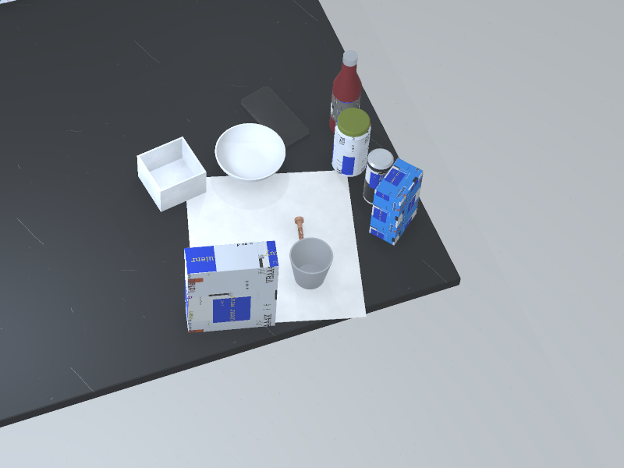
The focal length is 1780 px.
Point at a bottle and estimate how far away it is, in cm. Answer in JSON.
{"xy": [345, 87], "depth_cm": 367.3}
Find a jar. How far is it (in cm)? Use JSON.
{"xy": [351, 142], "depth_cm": 363.1}
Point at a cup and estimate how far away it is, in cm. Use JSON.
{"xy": [310, 261], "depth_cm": 359.9}
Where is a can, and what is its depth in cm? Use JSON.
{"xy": [376, 171], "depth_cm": 360.0}
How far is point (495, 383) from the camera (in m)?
4.328
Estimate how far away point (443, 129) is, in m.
4.757
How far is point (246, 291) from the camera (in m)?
3.403
